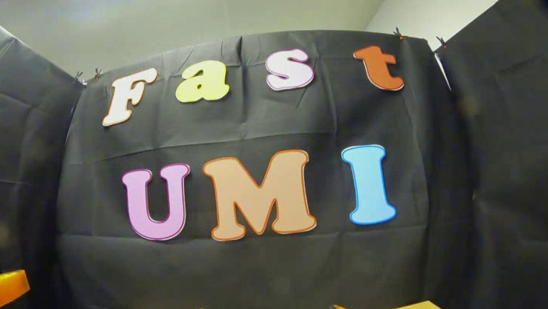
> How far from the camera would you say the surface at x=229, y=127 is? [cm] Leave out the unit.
92.9
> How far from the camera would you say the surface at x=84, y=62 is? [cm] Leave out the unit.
159.4
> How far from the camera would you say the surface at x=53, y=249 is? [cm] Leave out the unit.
77.7
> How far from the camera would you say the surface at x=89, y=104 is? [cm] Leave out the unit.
109.1
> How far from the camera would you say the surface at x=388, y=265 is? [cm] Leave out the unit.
69.8
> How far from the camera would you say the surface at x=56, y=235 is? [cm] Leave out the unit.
81.3
